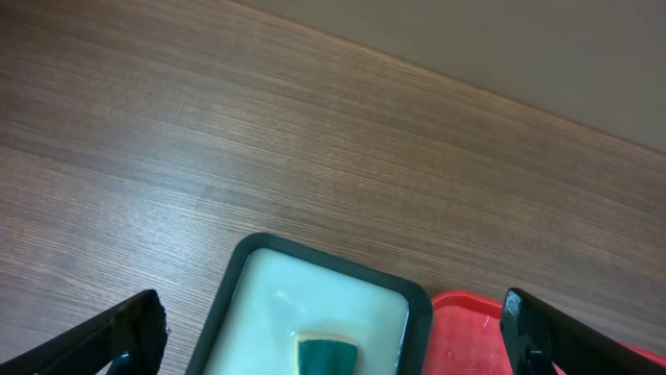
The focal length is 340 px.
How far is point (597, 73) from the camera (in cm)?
37.8
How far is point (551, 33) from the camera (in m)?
0.353
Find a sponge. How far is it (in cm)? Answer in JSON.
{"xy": [327, 353], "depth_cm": 28.8}
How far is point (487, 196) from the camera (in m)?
0.396
